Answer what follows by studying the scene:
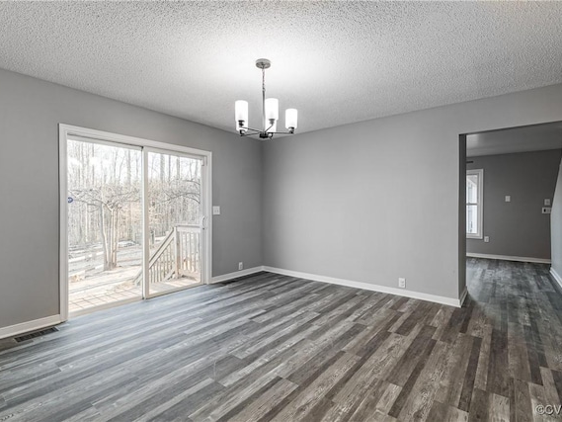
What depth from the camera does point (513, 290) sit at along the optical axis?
445cm

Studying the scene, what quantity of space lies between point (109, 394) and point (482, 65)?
4171 mm

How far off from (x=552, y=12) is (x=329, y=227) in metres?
3.56

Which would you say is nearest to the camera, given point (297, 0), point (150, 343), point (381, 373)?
point (297, 0)

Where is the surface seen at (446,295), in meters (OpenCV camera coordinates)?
(2.20, 1.13, 3.83)

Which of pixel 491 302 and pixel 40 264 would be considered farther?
pixel 491 302

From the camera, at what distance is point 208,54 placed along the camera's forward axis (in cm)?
256

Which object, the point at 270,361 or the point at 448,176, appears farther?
the point at 448,176

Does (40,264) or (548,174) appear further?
(548,174)

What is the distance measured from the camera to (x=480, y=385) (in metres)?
2.08

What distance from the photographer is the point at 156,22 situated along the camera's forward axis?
6.97 ft

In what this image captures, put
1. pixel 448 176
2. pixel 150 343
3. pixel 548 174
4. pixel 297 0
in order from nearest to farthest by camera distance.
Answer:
pixel 297 0 → pixel 150 343 → pixel 448 176 → pixel 548 174

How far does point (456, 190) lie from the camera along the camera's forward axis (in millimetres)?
3747

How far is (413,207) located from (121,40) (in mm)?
3871

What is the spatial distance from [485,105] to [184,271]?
477 centimetres

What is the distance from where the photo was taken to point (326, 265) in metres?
4.99

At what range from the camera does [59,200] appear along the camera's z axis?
3212mm

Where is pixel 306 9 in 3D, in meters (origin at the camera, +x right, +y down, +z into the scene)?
(0.18, -1.38, 1.98)

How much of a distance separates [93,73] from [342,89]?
8.65 ft

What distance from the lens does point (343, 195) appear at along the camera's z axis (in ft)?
15.7

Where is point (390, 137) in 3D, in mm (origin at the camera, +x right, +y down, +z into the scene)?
(1636, -1089, 4305)

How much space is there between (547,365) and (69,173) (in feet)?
16.4

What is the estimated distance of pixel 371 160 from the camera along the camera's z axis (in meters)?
4.50
